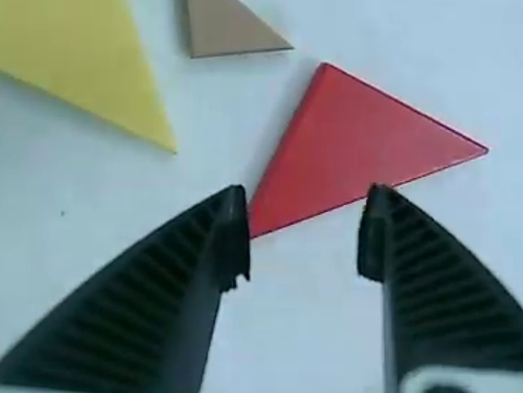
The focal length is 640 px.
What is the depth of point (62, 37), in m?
0.195
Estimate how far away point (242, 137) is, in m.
0.214
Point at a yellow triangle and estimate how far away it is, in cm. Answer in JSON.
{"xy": [54, 26], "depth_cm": 19.5}
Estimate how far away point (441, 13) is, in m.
0.220
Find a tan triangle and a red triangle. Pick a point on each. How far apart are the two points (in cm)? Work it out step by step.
Tan triangle: pixel (224, 28), depth ≈ 20.3 cm
Red triangle: pixel (352, 136), depth ≈ 21.1 cm
Gap across the image ≈ 5.4 cm
Depth gap = 21.1 − 20.3 = 0.8 cm
Total distance = √(gap across the image² + depth gap²) = √(5.4² + 0.8²) = 5.5 cm
